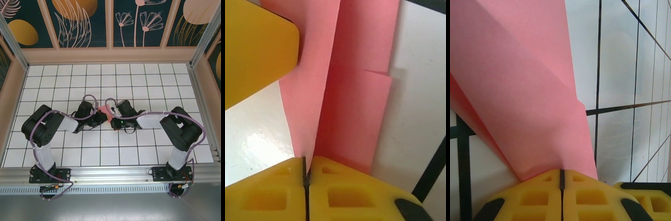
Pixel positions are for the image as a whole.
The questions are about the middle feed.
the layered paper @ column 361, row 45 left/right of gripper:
Right
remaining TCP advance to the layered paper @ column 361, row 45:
0.6 in
